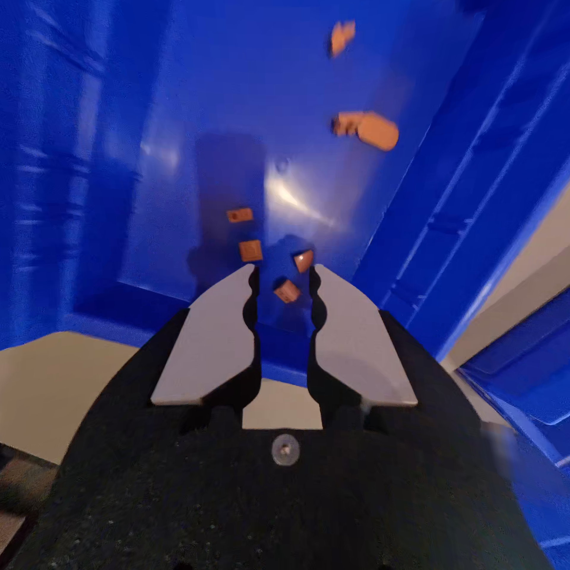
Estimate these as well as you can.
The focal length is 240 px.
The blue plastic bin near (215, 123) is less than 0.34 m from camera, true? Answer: yep
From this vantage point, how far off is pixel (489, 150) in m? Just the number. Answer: 0.128
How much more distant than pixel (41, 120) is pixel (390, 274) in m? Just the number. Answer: 0.072
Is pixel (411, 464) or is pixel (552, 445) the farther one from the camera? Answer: pixel (552, 445)
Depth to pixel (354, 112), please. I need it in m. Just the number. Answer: 0.168
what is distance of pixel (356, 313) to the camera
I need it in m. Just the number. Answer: 0.093
